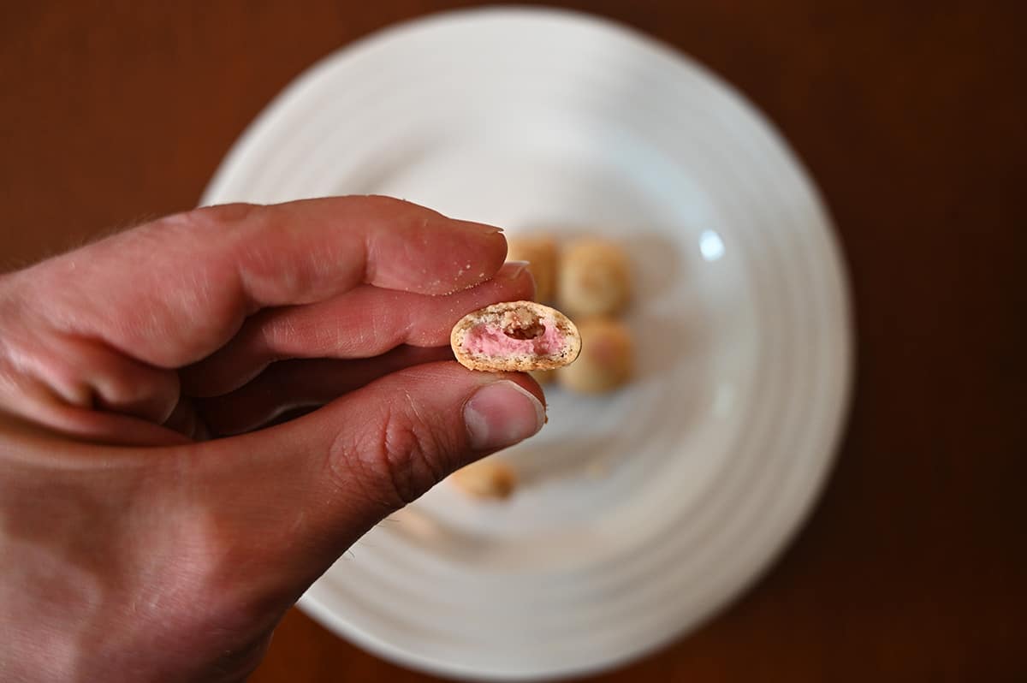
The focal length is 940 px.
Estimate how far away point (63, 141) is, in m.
0.32
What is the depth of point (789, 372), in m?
0.29
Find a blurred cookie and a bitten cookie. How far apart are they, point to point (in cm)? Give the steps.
Blurred cookie: pixel (594, 277), depth: about 29.0 cm
Bitten cookie: pixel (514, 338), depth: about 19.0 cm
Offset across the image: about 3.1 cm
Depth offset = 29.0 - 19.0 = 10.0 cm
Total distance = sqrt(offset across the image^2 + depth offset^2) = sqrt(3.1^2 + 10.0^2) = 10.5 cm
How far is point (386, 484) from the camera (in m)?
0.18
